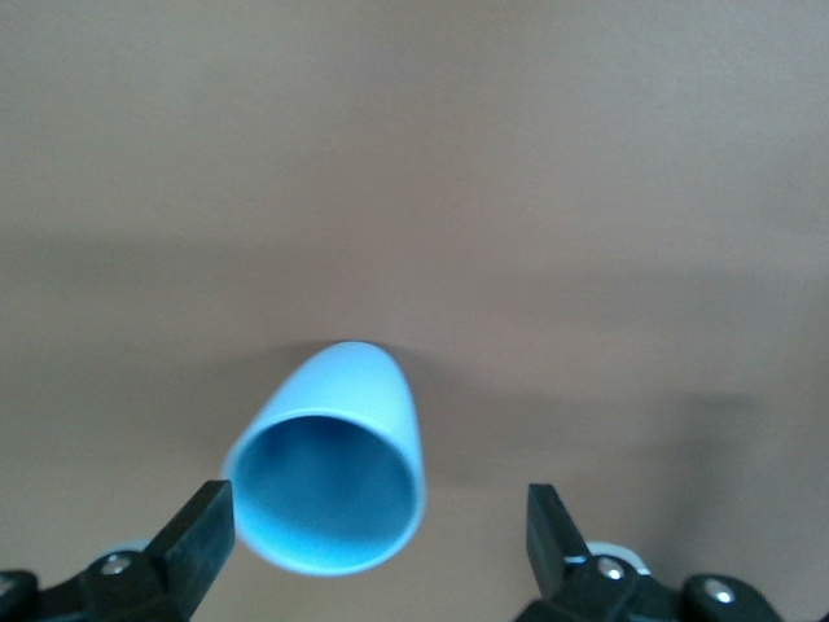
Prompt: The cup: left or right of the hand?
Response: left

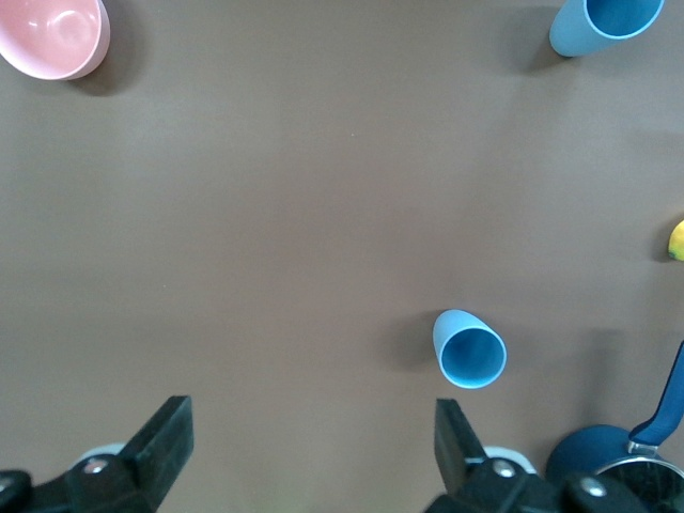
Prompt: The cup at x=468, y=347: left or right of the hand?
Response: right

